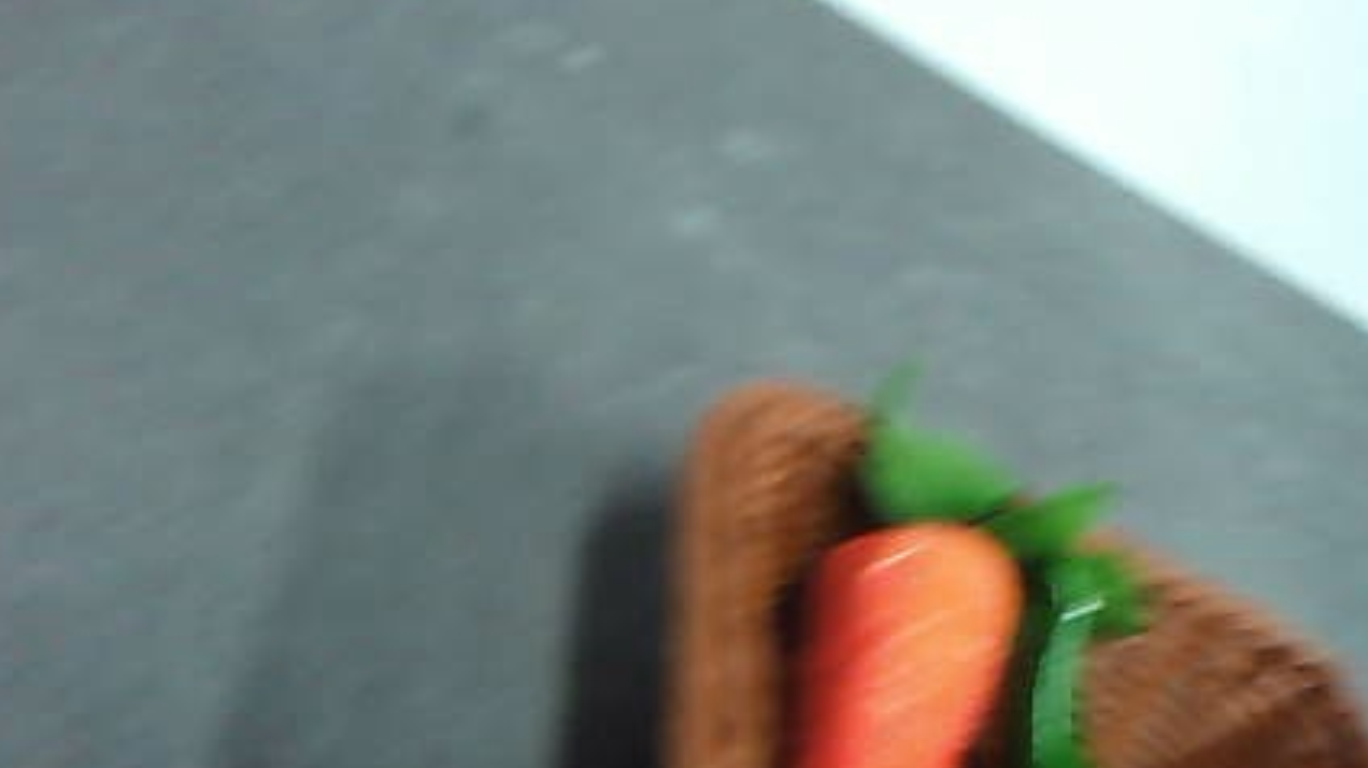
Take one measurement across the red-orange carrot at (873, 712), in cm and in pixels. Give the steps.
Real span ≈ 3.8 cm
Endpoints: (797, 703), (983, 725)
Span in the image = √((983 - 797)² + (725 - 703)²) = 187 px
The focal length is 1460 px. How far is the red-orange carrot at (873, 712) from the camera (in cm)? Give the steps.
Depth = focal length × real span / span in the image = 1460 × 3.8 / 187 = 29.7 cm
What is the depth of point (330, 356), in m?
0.349
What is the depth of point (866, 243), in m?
0.571
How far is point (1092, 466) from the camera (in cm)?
54.7
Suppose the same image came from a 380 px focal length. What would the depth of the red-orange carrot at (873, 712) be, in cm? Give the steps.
Depth = focal length × real span / span in the image = 380 × 3.8 / 187 = 7.7 cm
